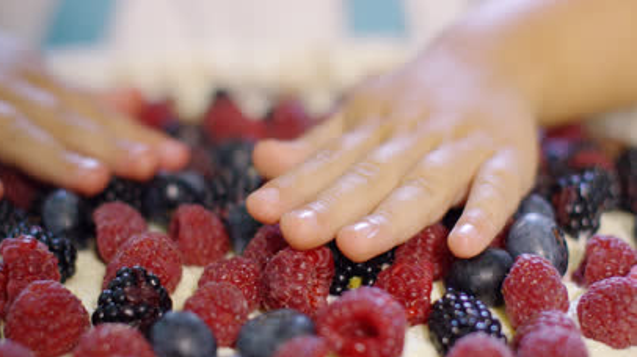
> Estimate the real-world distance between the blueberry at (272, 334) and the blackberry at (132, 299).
around 3.3 cm
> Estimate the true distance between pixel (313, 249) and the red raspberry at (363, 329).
around 2.8 cm
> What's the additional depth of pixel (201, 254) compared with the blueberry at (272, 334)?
around 4.6 cm
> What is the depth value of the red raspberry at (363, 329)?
around 21.9 cm
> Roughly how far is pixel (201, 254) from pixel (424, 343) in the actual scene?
around 6.5 cm
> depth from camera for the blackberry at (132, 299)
around 22.6 cm
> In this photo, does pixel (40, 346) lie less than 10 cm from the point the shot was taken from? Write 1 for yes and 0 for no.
0
